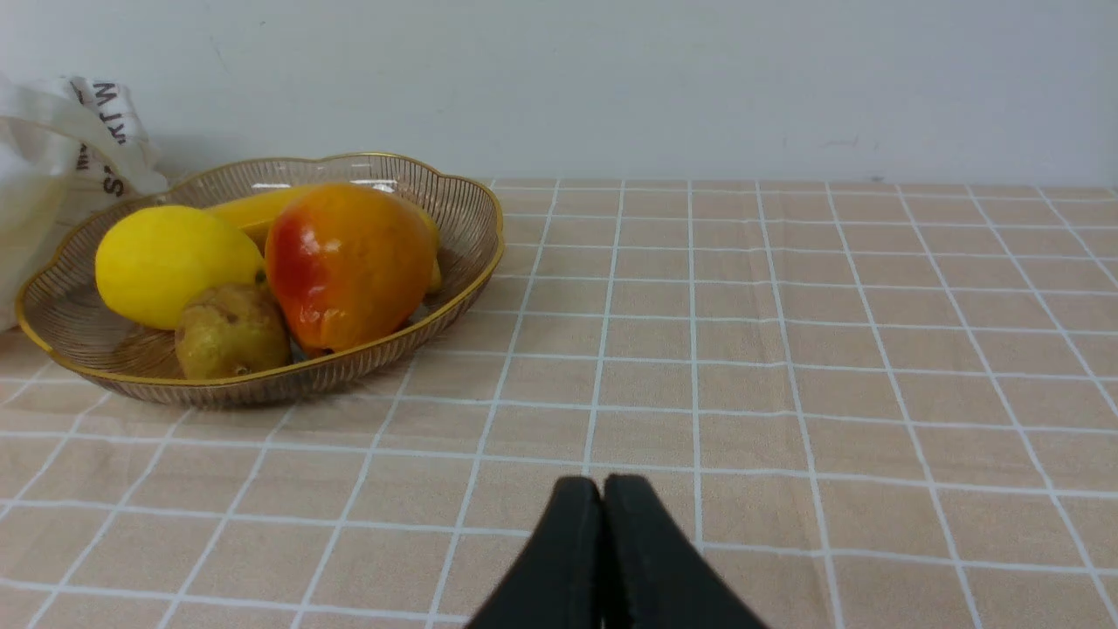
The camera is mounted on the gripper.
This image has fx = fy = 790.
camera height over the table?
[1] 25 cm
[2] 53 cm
[1] 25 cm
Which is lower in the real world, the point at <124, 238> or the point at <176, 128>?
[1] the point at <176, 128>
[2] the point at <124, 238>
[1] the point at <176, 128>
